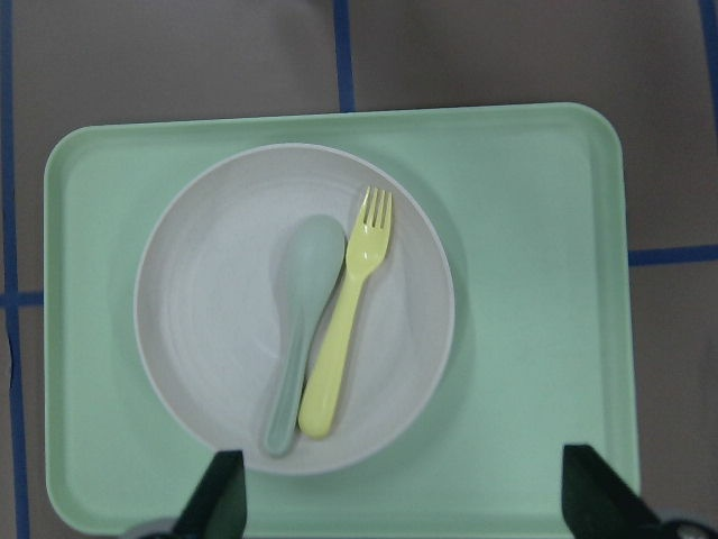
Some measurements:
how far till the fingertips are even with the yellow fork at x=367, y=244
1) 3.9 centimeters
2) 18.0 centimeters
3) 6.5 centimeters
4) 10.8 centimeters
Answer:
2
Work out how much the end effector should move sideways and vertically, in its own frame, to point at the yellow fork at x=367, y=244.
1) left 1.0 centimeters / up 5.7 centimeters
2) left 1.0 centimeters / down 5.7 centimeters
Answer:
1
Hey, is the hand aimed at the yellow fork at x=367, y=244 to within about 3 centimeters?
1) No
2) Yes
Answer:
1
